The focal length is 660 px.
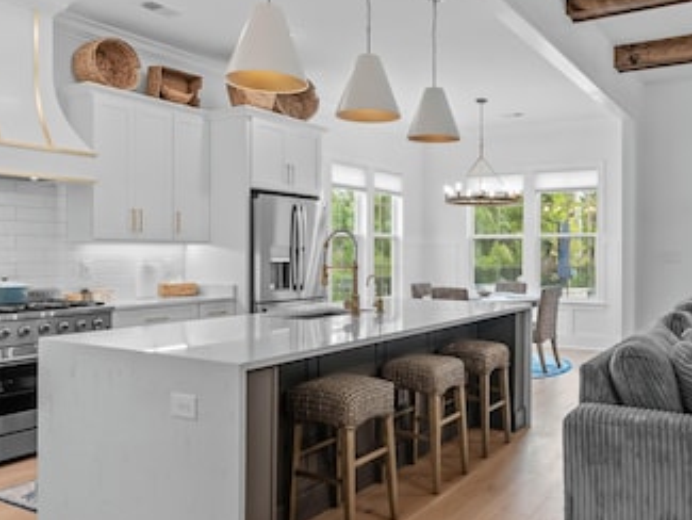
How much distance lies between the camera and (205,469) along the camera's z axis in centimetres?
231

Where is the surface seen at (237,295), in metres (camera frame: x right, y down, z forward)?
(-0.82, 0.28, 5.42)

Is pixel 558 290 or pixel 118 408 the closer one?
pixel 118 408

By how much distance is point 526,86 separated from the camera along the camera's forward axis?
20.5 ft

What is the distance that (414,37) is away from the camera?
16.1 ft

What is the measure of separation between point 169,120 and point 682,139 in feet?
15.6

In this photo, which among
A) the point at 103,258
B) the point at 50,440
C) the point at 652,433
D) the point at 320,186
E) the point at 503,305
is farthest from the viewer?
the point at 320,186

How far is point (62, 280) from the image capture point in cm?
500

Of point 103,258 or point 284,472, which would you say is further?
point 103,258

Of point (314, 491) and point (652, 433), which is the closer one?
point (652, 433)

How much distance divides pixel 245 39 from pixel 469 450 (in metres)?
2.64

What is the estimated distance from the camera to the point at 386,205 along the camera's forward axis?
8709mm

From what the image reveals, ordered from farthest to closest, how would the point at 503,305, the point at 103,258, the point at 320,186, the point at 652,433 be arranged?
the point at 320,186, the point at 103,258, the point at 503,305, the point at 652,433

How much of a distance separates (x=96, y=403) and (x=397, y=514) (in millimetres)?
1375

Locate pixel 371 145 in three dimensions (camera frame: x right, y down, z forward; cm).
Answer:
(35, -142, 824)

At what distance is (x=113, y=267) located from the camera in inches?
209

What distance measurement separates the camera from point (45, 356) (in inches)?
111

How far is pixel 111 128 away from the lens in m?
4.88

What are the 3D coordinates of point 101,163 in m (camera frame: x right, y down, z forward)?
(-1.63, -0.66, 4.81)

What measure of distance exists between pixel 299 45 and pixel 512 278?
15.0 feet

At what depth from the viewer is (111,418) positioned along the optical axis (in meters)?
2.59

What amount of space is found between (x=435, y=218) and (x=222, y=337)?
22.0 ft

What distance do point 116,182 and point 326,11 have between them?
1894mm
